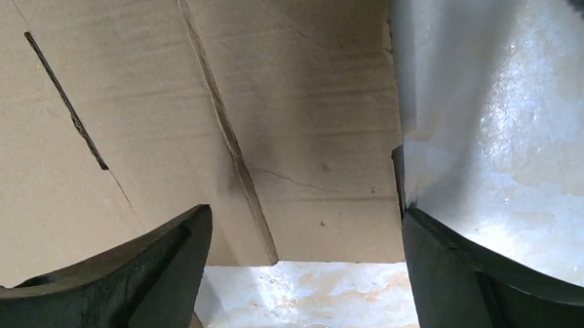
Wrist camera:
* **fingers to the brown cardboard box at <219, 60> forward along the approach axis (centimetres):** 3.2
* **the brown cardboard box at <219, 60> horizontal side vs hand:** left
